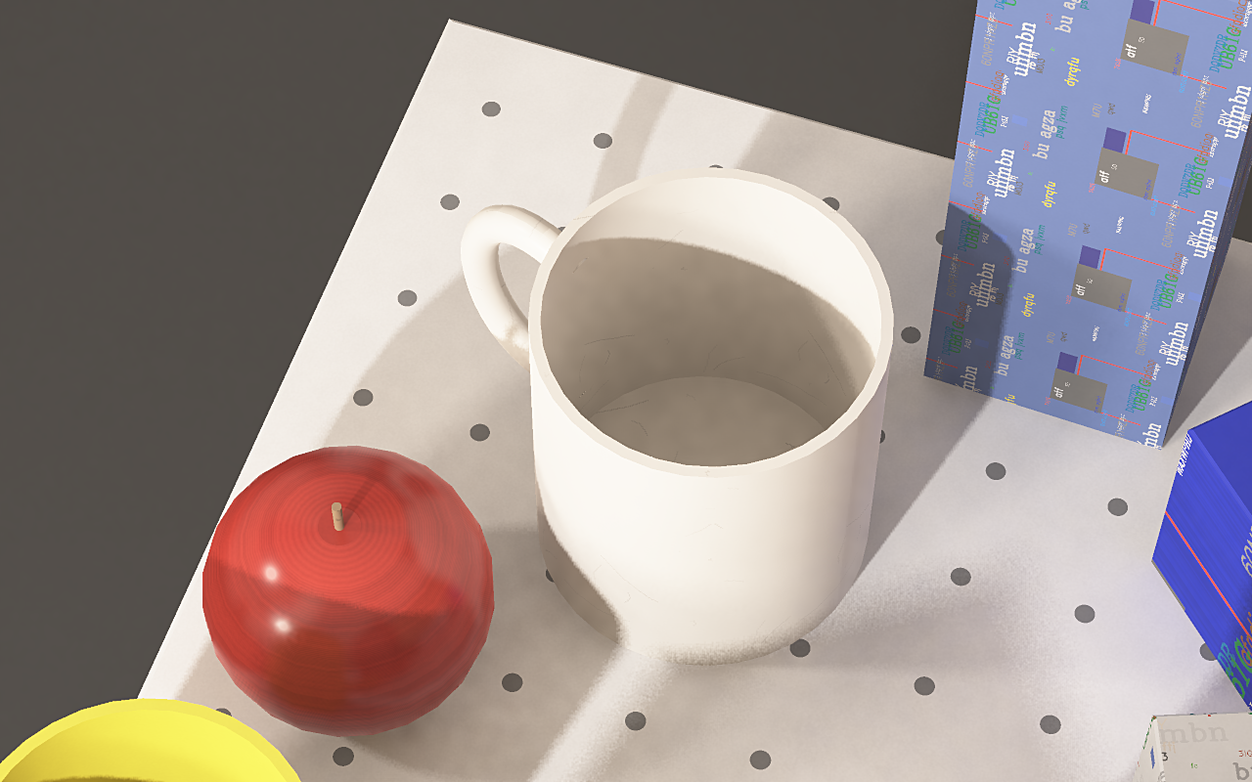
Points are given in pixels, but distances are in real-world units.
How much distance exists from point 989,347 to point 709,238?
0.298 ft

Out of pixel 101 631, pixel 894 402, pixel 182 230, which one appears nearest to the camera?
pixel 894 402

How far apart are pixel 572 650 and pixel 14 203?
874mm

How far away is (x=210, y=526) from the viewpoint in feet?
5.37

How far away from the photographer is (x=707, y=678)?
91.8 centimetres

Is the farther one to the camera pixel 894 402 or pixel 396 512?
pixel 894 402

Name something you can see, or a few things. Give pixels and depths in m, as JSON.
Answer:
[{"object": "mug", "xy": [697, 375], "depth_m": 0.961}]

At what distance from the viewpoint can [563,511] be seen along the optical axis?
88.7 cm

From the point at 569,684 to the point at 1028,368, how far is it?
15.2 centimetres

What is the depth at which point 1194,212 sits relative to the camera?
33.71 inches

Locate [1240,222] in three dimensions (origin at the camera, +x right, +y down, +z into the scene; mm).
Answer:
(306, -84, 1725)

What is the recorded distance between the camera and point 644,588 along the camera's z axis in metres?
0.89

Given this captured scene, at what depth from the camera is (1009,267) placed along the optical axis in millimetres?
905

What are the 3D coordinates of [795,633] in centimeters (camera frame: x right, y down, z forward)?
(4.5, 6.4, 92.0)

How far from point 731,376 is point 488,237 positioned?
9.8cm

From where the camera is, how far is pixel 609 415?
95.5cm

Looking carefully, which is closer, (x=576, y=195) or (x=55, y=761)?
(x=55, y=761)

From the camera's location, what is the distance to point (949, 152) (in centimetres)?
174.7
